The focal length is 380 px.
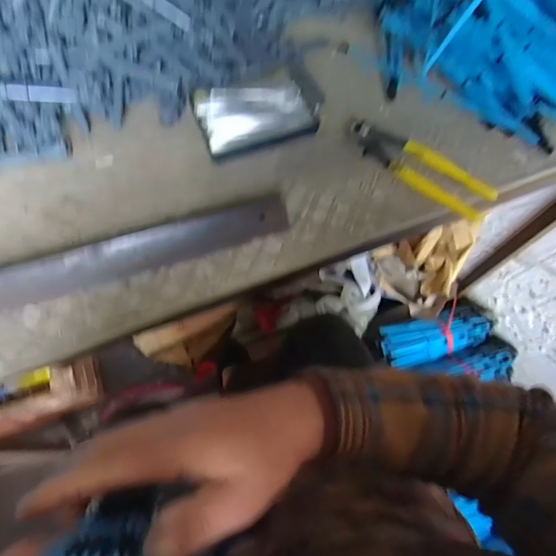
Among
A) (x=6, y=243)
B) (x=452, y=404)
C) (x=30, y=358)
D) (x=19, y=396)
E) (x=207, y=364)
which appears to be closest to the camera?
(x=452, y=404)

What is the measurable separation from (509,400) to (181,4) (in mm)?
523

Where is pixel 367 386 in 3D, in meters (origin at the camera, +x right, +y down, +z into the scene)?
(0.060, 0.072, 0.253)

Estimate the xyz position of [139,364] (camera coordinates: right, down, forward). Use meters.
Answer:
(-0.385, 0.242, 1.060)

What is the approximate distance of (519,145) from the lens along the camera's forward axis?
0.418 metres

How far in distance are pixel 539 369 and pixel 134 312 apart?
3.052 ft

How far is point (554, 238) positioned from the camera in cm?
75.0

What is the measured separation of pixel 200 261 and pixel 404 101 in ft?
1.004

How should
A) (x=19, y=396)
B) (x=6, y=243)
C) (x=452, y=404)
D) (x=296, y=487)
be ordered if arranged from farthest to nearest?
(x=19, y=396), (x=296, y=487), (x=6, y=243), (x=452, y=404)

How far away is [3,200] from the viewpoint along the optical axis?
1.278ft

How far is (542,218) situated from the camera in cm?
70.5

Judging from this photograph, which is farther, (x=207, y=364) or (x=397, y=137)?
(x=207, y=364)

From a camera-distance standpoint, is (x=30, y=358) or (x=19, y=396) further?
(x=19, y=396)

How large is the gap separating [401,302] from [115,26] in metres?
0.770

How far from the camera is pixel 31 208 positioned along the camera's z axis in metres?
0.389

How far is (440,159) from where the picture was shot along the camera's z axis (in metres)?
0.406

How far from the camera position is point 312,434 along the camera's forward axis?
0.225m

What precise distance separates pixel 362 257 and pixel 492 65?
55.0cm

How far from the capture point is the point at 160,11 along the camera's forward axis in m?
0.439

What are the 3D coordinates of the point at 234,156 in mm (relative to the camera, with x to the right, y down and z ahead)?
(-47, -134, 420)

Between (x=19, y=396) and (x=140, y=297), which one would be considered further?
(x=19, y=396)

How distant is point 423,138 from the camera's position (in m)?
0.433

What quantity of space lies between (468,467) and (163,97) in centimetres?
44.5
